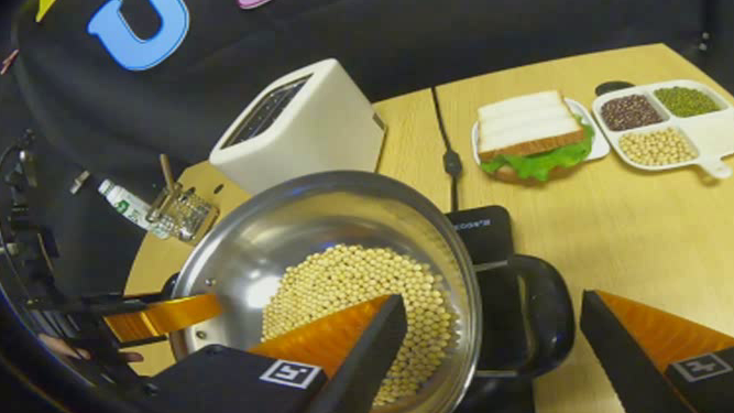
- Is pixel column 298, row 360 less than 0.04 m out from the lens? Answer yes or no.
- no
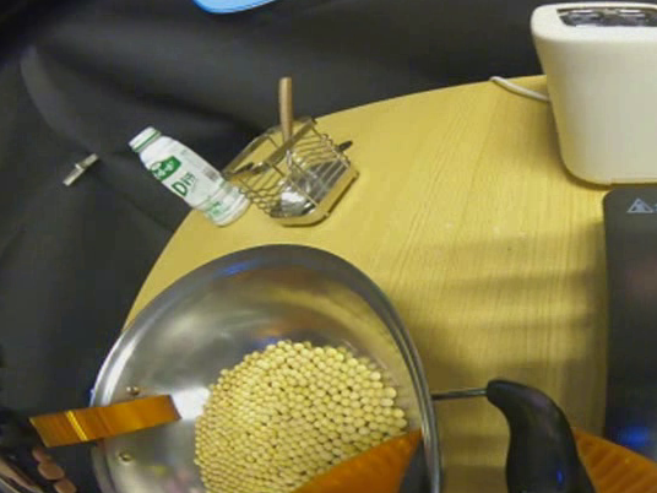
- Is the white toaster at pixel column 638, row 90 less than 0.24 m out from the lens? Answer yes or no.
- yes
